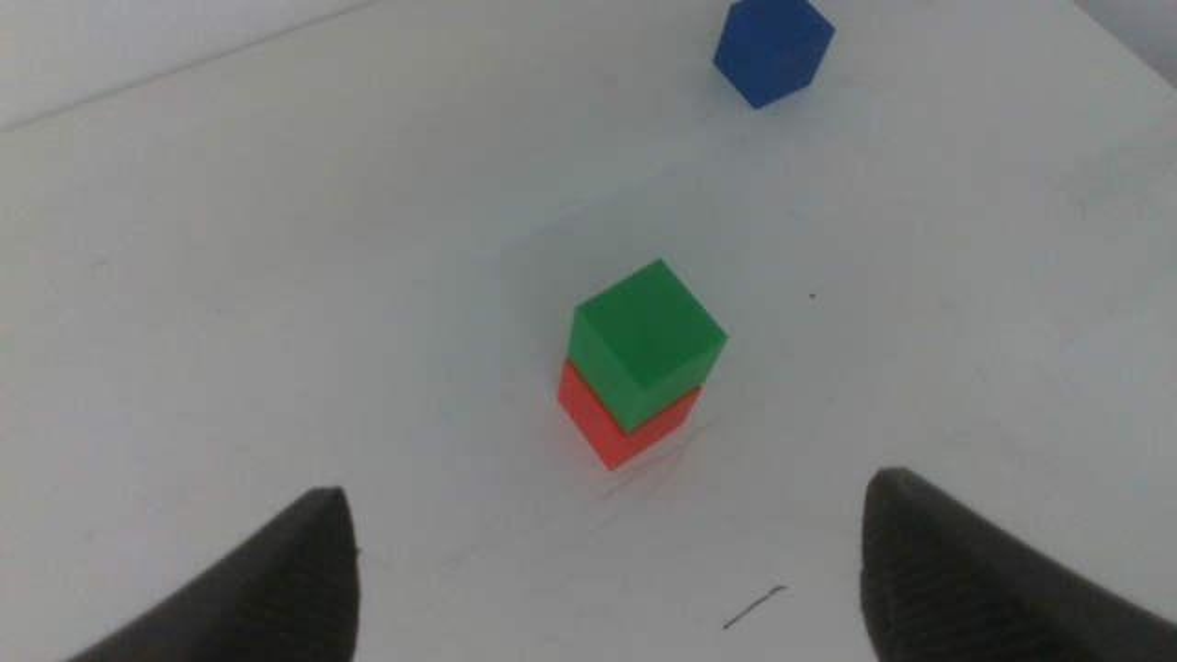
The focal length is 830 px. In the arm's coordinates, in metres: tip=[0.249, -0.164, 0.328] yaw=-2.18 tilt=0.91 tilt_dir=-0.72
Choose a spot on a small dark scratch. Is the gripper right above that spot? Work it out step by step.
Small dark scratch: at (753, 605)
Where the gripper would land: below the picture
Gap right in the picture ≈ 0.111 m
Gap up in the picture ≈ 0.057 m
Picture right, in the arm's axes = (cos(yaw), sin(yaw)) = (cos(-2.18), sin(-2.18)) = (-0.572, -0.820)
Picture up, in the arm's axes = (-sin(yaw), cos(yaw)) = (0.820, -0.572)
Move = gap right × picture right + gap up × picture up = 0.111 × (-0.572, -0.820) + 0.057 × (0.820, -0.572) = (-0.017, -0.124) m
Goal = tip + move = (0.249, -0.164) + (-0.017, -0.124) = (0.232, -0.288) m
Length of the move = √((-0.017)² + (-0.124)²) = 0.125 m
Lined up (within 0.02 m)? 0.125 ≥ 0.02, so no
